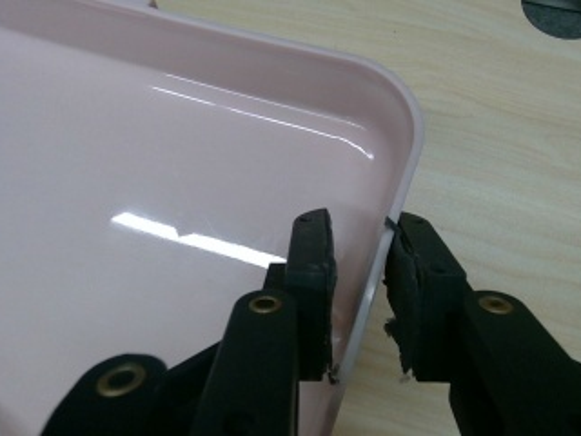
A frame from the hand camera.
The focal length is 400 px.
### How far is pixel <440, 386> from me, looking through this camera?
17.5cm

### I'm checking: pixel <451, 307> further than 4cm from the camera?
Yes

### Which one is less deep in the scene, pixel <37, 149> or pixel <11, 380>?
Pixel <11, 380>

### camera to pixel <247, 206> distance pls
17.7cm

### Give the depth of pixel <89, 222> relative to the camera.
18.8cm

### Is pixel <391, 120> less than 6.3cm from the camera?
No

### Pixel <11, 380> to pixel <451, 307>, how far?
18.6cm

